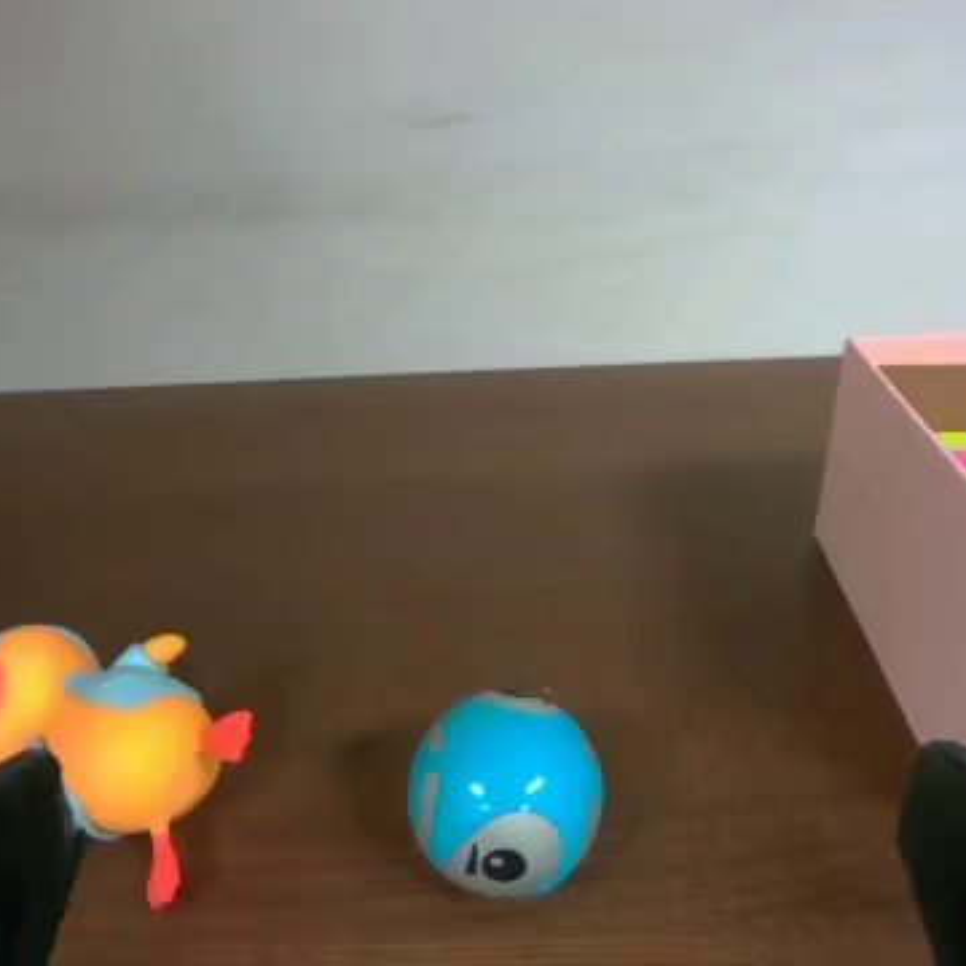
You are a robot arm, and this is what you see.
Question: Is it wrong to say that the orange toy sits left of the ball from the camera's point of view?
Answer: no

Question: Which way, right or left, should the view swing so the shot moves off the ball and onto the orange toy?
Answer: left

